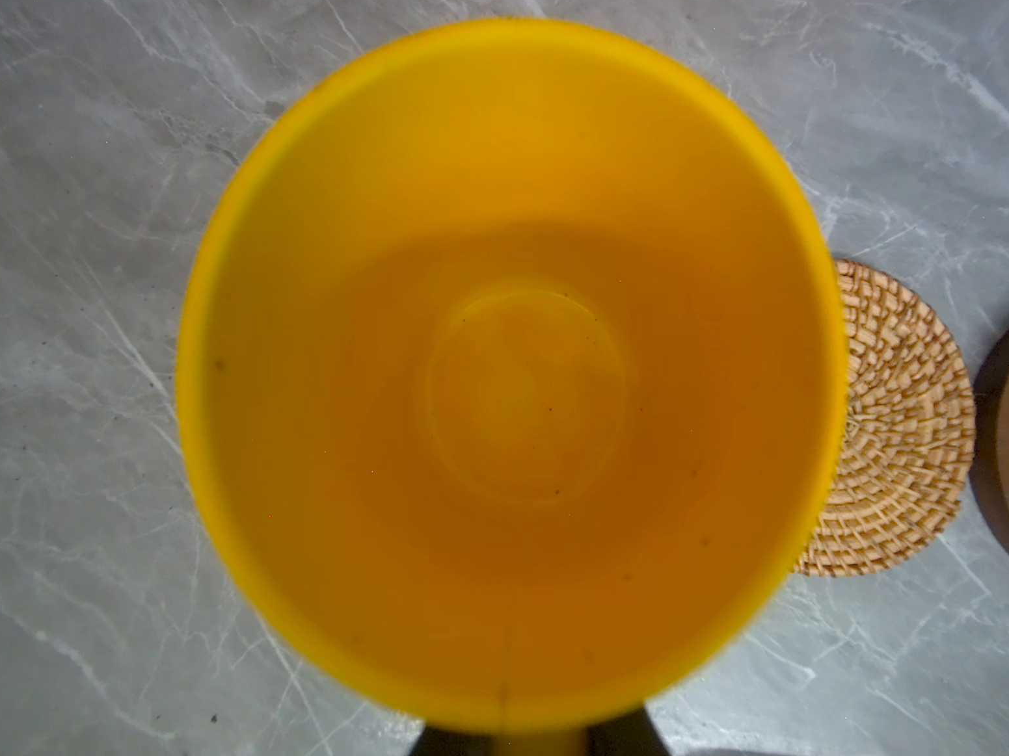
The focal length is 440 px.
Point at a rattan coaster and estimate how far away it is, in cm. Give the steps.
Pixel: (907, 450)
Endpoints: (875, 571), (914, 294)
Size in pixels = √((914 − 875)² + (571 − 294)²) = 280 px
Real size ≈ 9.4 cm
Depth = focal length × real size ÷ size in pixels = 440 × 9.4 ÷ 280 = 14.8 cm
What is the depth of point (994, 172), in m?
0.168
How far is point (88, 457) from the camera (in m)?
0.164
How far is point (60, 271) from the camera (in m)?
0.169
